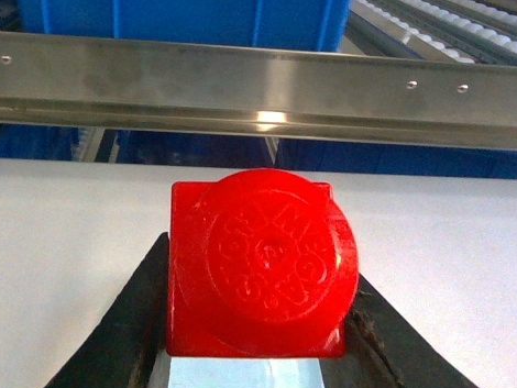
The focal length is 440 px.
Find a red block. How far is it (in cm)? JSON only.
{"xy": [263, 252], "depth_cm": 6.8}
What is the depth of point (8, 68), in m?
0.428
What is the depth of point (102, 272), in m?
0.424
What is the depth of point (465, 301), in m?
0.436
